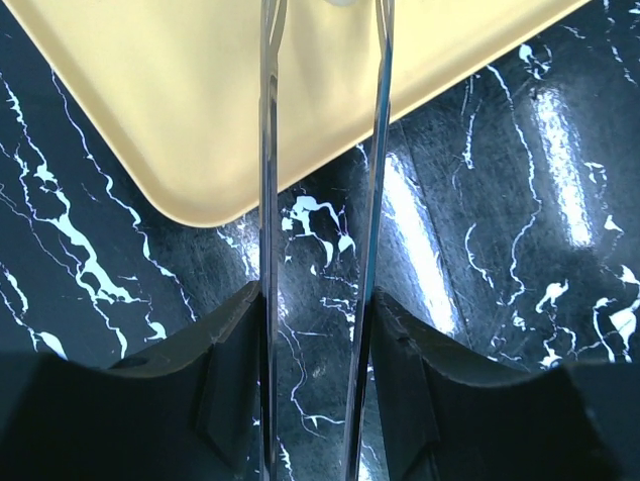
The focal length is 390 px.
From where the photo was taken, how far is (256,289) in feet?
0.45

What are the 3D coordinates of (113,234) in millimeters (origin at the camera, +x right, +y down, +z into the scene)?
(-118, -3, 225)

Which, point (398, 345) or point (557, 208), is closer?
point (398, 345)

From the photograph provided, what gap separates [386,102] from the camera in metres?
0.20

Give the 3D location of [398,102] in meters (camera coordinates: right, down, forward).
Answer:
(0.039, -0.068, 0.195)

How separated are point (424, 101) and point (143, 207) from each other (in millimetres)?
159

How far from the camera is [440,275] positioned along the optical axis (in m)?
0.23

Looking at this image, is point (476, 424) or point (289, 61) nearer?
point (476, 424)

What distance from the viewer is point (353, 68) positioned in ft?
0.64

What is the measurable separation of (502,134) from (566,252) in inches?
3.04

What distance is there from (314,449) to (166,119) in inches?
8.80

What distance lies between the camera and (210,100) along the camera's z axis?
0.657 ft

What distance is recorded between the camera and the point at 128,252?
22.7 centimetres

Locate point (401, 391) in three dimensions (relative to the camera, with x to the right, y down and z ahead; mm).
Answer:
(19, 36, 93)

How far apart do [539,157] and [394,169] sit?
77 millimetres

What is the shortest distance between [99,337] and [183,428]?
217 mm

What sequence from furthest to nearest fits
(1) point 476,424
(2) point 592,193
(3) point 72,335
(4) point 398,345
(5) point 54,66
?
(3) point 72,335, (2) point 592,193, (5) point 54,66, (4) point 398,345, (1) point 476,424

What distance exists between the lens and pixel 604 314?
22.8 cm

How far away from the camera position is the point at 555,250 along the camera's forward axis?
0.718 ft

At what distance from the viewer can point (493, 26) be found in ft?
0.61

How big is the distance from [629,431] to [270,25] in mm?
205

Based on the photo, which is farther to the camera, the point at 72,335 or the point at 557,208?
the point at 72,335

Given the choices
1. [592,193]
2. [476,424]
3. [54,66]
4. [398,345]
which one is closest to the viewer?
[476,424]
